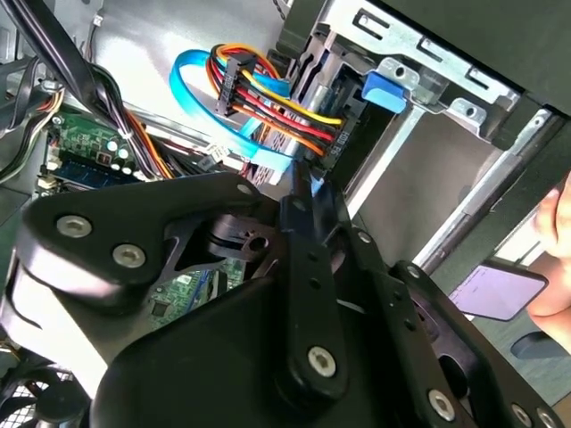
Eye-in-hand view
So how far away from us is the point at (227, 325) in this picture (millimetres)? About 72 millimetres from the camera.
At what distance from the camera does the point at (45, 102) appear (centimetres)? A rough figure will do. Depth: 24 centimetres.
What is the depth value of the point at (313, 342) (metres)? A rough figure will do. Roughly 0.07 metres.
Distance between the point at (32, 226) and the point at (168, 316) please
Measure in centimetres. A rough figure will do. That's roughly 36 centimetres.
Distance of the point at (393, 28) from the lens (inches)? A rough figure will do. Depth: 4 inches.
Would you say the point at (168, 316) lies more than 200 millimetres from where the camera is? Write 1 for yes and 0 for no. 1
